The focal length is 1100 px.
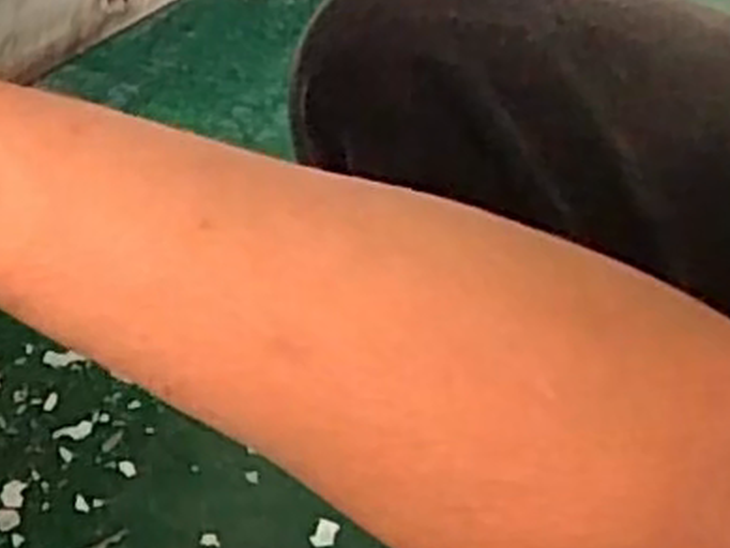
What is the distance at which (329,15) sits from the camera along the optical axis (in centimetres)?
47.5

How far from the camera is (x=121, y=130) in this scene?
0.912 feet

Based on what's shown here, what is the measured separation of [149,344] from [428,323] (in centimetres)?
6.8

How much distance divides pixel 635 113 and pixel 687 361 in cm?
18.7

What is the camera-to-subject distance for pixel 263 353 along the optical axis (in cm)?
26.8

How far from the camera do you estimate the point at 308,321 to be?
268 mm

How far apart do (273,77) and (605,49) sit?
2.864 feet

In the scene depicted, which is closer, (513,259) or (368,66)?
(513,259)

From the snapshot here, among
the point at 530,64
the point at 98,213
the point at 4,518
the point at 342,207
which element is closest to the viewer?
the point at 98,213

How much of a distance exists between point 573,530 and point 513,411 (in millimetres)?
32

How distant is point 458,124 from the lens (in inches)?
17.84

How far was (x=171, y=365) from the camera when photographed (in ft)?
0.887

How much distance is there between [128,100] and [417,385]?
1004 mm

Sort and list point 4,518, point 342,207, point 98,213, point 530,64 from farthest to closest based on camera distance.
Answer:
point 4,518
point 530,64
point 342,207
point 98,213

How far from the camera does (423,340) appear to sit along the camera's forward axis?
0.894ft

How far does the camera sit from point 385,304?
273mm

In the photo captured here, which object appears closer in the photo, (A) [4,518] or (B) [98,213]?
(B) [98,213]

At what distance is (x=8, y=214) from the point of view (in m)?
0.250

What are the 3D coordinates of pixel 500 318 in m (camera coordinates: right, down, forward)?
(0.032, 0.011, 0.278)

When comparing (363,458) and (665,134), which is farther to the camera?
(665,134)

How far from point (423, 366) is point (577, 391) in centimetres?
3.8

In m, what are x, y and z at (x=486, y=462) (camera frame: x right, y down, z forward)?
(0.029, 0.046, 0.274)

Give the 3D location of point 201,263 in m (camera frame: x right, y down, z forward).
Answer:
(-0.039, -0.002, 0.263)
